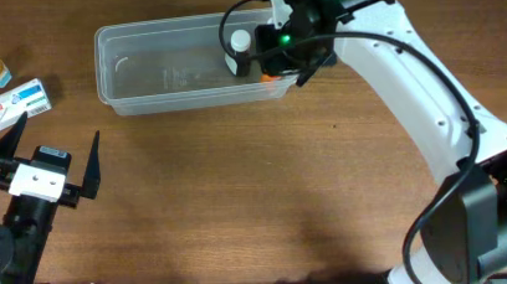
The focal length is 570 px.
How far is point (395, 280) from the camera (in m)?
0.67
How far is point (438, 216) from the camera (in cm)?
46.8
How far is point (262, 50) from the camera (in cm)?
72.9
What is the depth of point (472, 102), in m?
0.48
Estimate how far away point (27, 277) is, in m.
0.66
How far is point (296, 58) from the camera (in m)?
0.71
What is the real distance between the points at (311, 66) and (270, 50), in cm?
5.8
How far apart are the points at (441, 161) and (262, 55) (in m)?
0.30
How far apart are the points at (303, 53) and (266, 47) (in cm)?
5.9
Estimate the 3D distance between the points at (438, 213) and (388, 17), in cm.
18.3
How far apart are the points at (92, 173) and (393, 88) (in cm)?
38.6
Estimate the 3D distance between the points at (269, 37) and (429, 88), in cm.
27.6
